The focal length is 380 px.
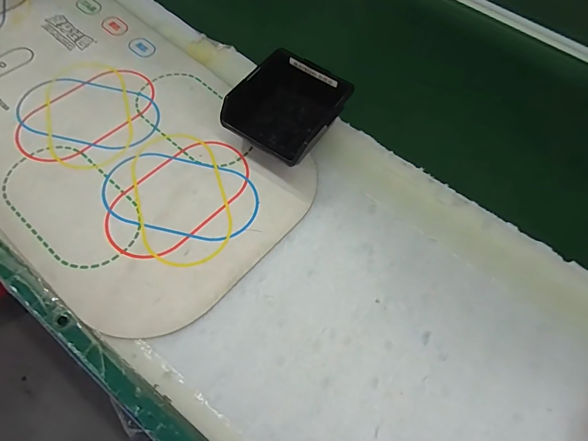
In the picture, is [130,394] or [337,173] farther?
[337,173]

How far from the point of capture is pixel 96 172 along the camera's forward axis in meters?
0.469

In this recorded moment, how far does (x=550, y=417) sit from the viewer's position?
37.5cm

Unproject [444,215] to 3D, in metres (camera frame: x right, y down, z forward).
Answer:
(0.187, -0.006, 0.470)

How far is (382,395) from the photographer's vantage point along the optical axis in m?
0.374

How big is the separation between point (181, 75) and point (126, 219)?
0.238 meters

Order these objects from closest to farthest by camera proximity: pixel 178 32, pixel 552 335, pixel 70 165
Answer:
pixel 552 335, pixel 70 165, pixel 178 32

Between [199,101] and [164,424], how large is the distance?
0.399 meters

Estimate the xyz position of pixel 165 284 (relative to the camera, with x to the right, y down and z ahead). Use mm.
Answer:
(-138, 69, 408)

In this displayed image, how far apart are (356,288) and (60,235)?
0.339m

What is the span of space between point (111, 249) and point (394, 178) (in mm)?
351

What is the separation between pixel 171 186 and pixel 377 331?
0.294m

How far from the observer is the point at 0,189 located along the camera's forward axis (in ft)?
1.452

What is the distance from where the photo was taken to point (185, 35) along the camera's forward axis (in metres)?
0.588

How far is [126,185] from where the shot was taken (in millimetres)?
460

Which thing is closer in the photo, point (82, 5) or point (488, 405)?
point (488, 405)

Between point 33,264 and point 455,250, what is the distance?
1.556ft

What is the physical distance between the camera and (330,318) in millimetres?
409

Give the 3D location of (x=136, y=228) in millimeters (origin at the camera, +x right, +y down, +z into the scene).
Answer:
(-181, 10, 435)

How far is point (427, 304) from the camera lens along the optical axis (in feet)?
1.381

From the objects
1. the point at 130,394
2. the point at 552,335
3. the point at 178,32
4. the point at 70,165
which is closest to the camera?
the point at 130,394

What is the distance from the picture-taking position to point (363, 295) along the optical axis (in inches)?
16.66

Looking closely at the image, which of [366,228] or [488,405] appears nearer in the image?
[488,405]
